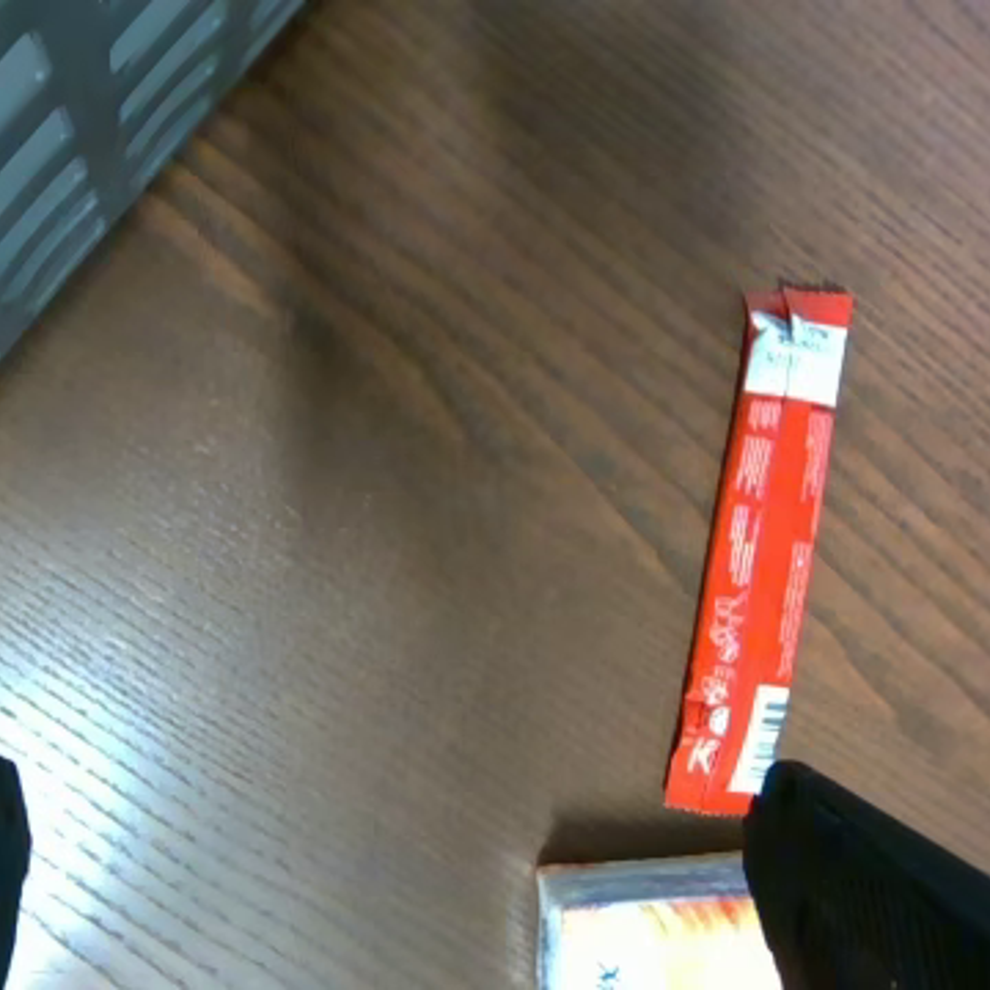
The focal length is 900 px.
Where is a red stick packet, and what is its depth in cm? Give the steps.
Position in the image: (798, 317)
Edges: (716, 812), (802, 291)
Apparent size = √((802 - 716)² + (812 - 291)²) = 528 px
True size ≈ 15.6 cm
Distance from the camera = focal length · true size / apparent size = 900 · 15.6 / 528 = 26.6 cm
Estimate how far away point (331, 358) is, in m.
0.250
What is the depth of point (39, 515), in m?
0.240
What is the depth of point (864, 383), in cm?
27.3
